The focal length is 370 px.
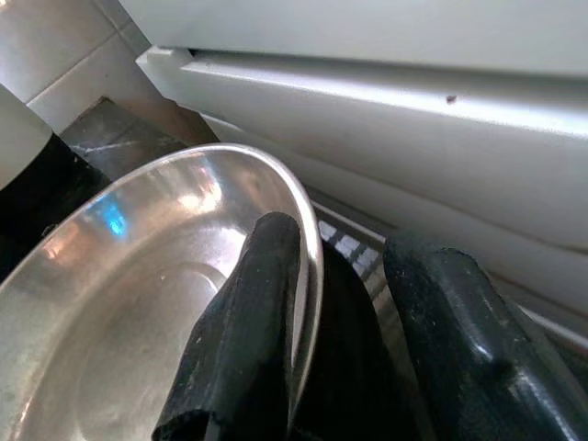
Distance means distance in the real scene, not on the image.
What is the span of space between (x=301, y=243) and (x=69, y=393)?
150mm

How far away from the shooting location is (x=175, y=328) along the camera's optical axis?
174 millimetres

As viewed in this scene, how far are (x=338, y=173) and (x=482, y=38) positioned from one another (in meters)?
0.14

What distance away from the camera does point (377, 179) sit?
8.50 inches

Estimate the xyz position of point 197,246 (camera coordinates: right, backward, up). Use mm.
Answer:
(-55, -196, -17)

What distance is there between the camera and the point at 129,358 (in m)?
0.18

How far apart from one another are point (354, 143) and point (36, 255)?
0.628 feet

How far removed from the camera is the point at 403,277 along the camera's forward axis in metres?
0.08

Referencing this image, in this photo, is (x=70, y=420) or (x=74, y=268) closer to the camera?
(x=70, y=420)

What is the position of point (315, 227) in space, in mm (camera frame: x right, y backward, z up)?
(5, -117, -4)

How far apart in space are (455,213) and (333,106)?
0.08m

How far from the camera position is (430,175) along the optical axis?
0.17m

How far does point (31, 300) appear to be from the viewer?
0.665 ft

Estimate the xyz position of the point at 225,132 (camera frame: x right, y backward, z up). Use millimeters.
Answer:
(-77, -379, 83)

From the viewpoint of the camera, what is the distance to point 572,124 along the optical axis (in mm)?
108

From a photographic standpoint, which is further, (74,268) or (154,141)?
(154,141)

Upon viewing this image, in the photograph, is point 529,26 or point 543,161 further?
point 543,161

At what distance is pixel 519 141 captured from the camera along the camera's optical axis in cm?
12.3

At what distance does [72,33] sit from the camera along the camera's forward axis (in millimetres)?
451

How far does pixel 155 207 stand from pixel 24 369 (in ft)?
0.34

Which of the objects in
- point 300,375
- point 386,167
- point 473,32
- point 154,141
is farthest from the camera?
point 154,141

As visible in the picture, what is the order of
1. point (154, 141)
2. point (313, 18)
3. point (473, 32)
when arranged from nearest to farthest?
point (473, 32) → point (313, 18) → point (154, 141)

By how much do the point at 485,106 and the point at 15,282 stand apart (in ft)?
0.80
